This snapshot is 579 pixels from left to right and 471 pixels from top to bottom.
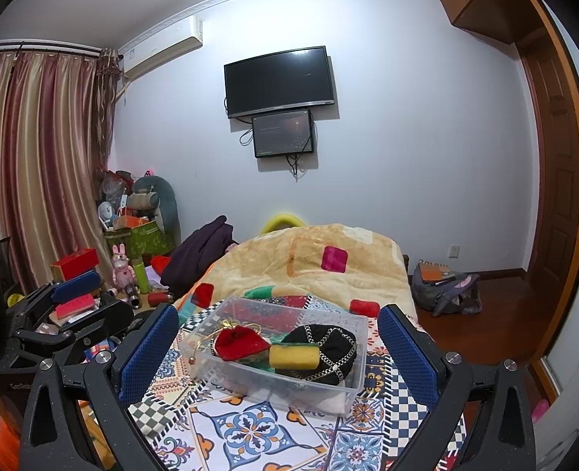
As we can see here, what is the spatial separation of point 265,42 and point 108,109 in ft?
5.221

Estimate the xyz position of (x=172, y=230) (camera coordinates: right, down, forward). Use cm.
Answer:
(-95.6, -4.8, 178.3)

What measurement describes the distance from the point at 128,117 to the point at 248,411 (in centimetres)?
245.5

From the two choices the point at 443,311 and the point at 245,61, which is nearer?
the point at 443,311

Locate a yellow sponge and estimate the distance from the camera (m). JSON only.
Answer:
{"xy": [294, 356], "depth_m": 0.268}

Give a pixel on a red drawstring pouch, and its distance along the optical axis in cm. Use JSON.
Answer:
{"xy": [241, 342], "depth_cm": 31.3}

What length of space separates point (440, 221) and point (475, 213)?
326 millimetres

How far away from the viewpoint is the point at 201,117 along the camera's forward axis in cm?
156.9

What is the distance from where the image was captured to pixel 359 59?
1.230m

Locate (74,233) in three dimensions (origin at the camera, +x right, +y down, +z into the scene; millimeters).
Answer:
(-1676, -31, 1305)

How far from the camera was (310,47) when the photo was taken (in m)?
1.202

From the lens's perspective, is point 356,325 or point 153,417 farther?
point 356,325

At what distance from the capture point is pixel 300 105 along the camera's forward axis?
4.417 feet

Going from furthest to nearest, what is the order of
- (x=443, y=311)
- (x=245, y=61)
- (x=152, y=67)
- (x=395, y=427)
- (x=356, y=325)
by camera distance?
(x=152, y=67) > (x=245, y=61) > (x=443, y=311) > (x=356, y=325) > (x=395, y=427)

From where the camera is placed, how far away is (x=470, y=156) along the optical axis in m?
1.254

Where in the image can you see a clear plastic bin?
(222, 367)

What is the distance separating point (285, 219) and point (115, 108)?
2.088 meters

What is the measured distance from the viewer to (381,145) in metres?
1.394

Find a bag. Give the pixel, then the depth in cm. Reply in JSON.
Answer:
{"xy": [445, 289], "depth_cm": 116.3}

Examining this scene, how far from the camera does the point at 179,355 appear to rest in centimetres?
35.9

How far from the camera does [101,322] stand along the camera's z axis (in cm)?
10.7
